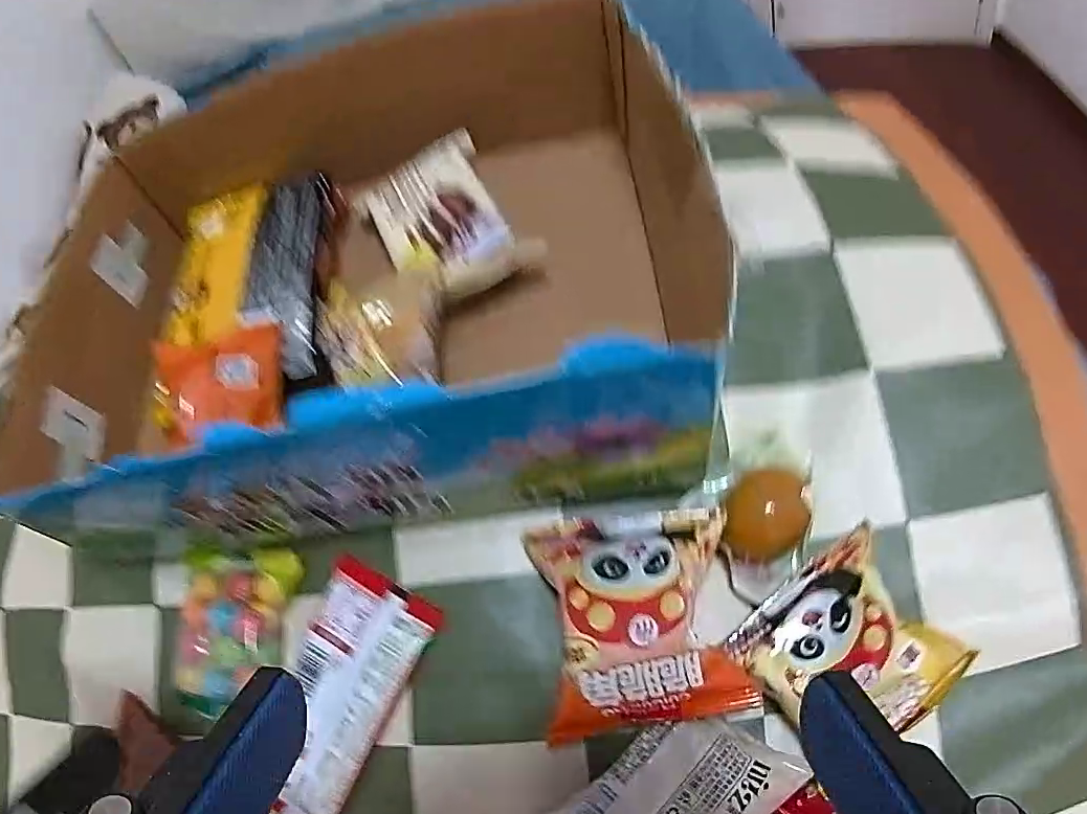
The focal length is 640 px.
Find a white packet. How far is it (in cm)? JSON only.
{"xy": [681, 811], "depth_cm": 24.9}
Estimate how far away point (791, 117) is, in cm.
39.0
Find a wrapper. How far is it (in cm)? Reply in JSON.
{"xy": [768, 500], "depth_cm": 26.4}
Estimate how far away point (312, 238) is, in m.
0.338
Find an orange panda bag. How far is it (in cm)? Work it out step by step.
Pixel: (626, 623)
Edge pixels: (617, 518), (654, 721)
Size in pixels = √((654 - 617)² + (721 - 518)²) = 206 px
Actual size ≈ 8.8 cm
Depth = focal length · actual size / size in pixels = 640 · 8.8 / 206 = 27.3 cm
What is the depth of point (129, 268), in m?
0.342
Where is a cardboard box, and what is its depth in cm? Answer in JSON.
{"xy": [660, 129], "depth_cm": 26.2}
